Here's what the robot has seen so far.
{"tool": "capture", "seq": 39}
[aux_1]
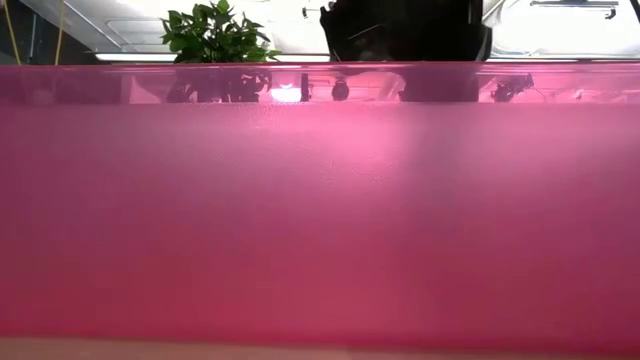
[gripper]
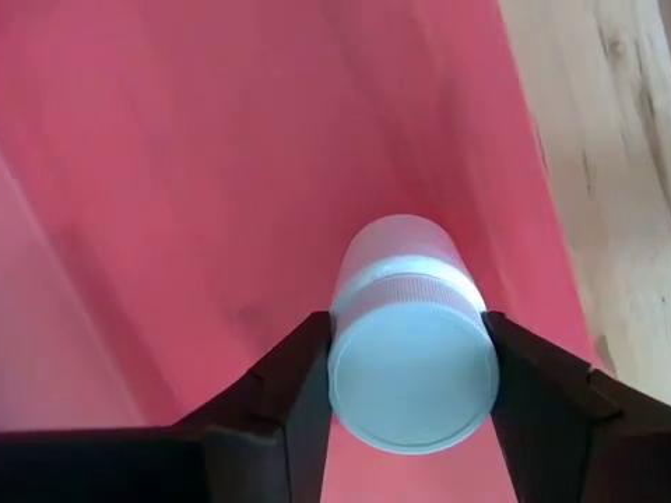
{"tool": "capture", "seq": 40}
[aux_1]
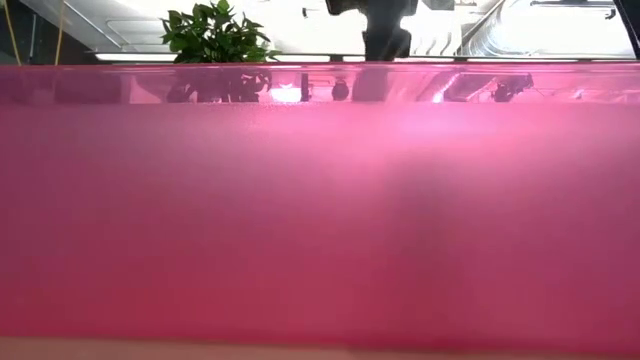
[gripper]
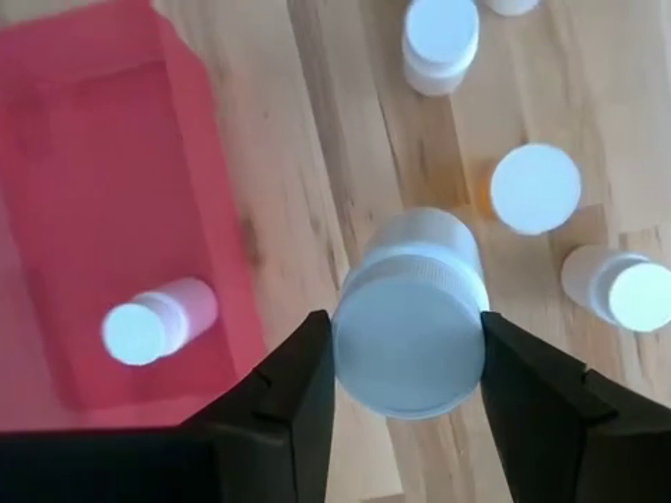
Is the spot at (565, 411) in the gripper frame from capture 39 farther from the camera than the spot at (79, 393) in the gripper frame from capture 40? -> Nope
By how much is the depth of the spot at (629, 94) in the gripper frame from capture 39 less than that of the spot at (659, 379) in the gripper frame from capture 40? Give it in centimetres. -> 14.4
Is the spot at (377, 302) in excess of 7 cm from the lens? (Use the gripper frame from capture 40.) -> Yep
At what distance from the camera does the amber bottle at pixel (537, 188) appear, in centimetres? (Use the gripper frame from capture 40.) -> 22.1
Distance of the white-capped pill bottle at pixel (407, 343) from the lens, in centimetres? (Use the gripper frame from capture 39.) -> 8.7
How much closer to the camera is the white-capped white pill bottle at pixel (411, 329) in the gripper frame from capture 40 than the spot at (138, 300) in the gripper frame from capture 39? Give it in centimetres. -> 9.6
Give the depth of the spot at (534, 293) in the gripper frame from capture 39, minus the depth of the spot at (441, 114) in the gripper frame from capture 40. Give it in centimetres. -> -12.4
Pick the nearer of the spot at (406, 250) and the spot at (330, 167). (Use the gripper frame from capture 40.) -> spot at (406, 250)
